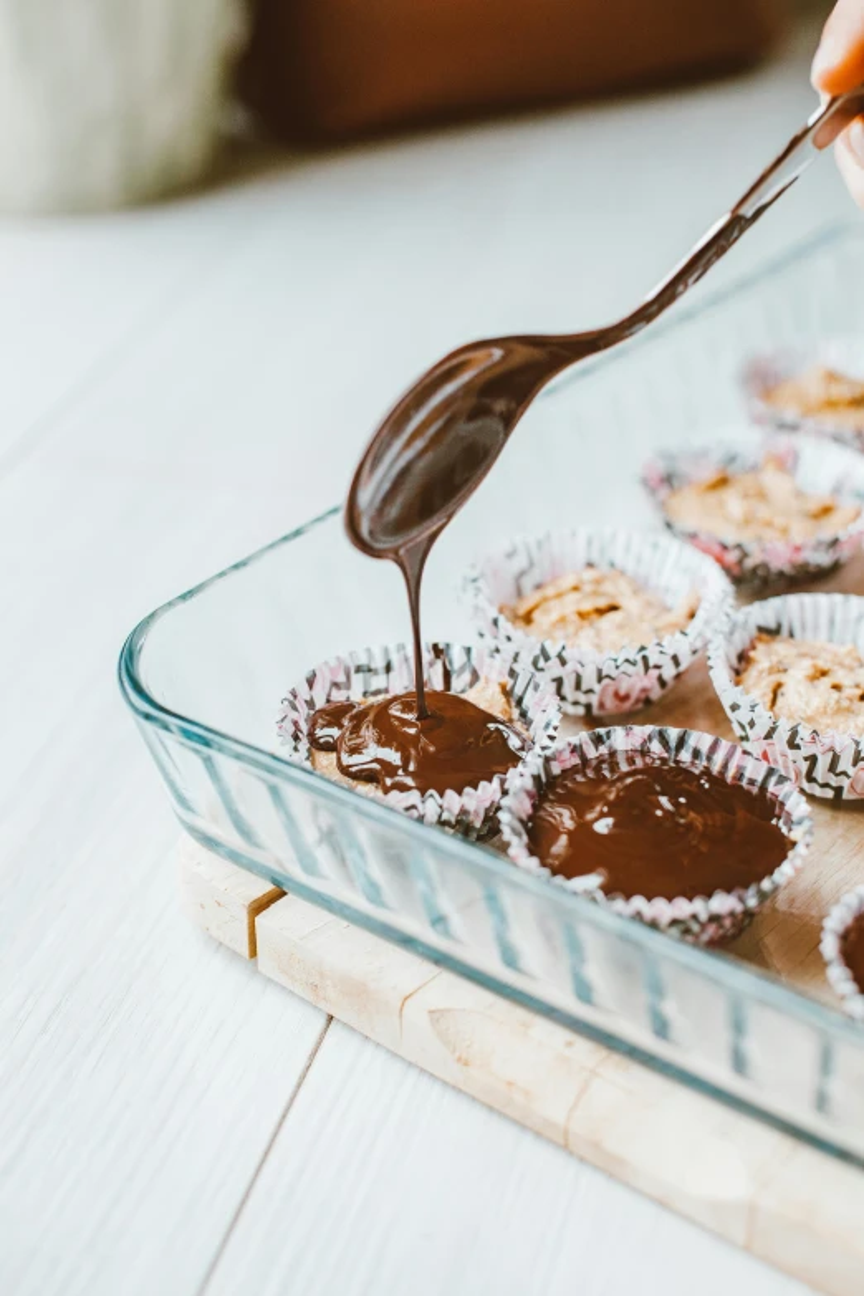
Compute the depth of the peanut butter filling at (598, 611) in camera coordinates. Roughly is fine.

53cm

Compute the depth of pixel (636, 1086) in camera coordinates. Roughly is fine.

41cm

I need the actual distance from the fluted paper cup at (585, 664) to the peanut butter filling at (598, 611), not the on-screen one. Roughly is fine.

3cm

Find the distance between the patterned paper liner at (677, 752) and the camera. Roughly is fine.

48cm

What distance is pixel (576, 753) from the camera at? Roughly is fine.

47cm

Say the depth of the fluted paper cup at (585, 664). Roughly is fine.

50cm

